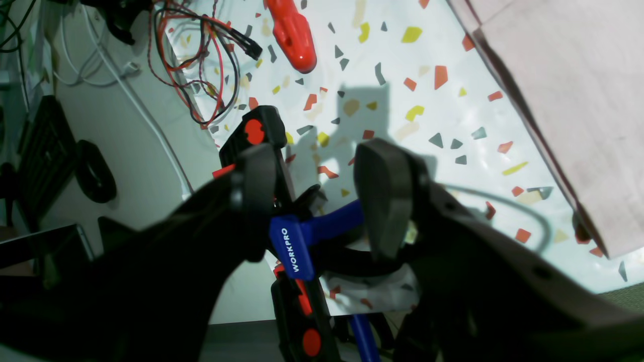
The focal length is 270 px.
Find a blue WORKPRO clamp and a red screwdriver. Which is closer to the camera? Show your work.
Blue WORKPRO clamp: at (292, 246), depth ≈ 23.6 cm
Red screwdriver: at (292, 32), depth ≈ 19.8 cm
Comparison: 19.8 < 23.6
Closer: red screwdriver
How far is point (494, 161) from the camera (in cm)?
16.8
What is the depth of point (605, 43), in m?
0.132
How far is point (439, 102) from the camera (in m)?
0.178
